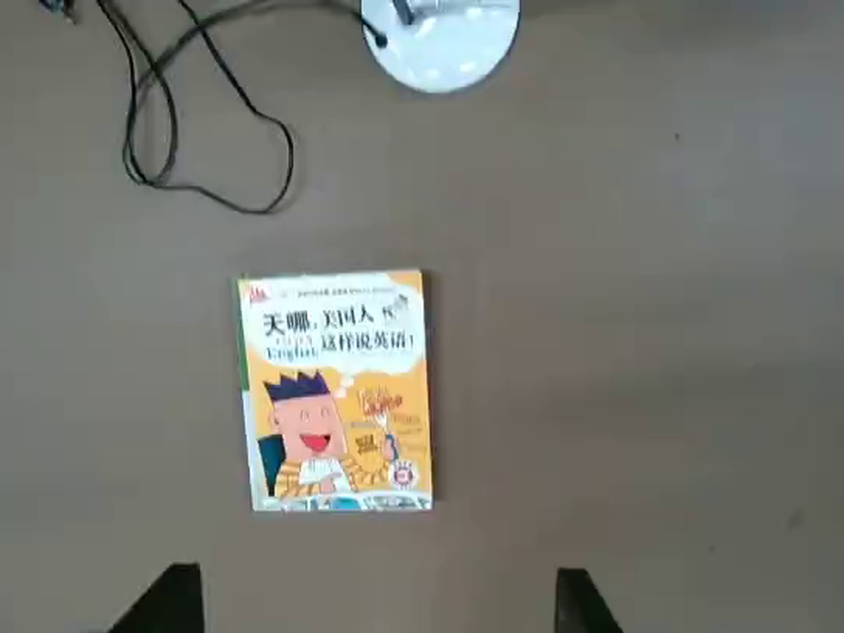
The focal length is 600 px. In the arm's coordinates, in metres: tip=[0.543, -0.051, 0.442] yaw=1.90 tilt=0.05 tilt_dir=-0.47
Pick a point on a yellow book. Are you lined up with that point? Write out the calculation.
Yellow book: pixel (335, 390)
Where the gripper would land: (429, 359)
Error right in the image ≈ -0.089 m
Error up in the image ≈ -0.027 m
Image right, in the arm's axes = (cos(yaw), sin(yaw)) = (cos(1.90), sin(1.90)) = (-0.323, 0.946)
Image up, in the arm's axes = (-sin(yaw), cos(yaw)) = (-0.946, -0.323)
Move = error right × image right + error up × image up = -0.089 × (-0.323, 0.946) + (-0.027) × (-0.946, -0.323) = (0.054, -0.075) m
Target = tip + move = (0.543, -0.051) + (0.054, -0.075) = (0.597, -0.126) m
Length of the move = √(0.054² + (-0.075)²) = 0.092 m
Lined up (within 0.02 m)? 0.092 ≥ 0.02, so no
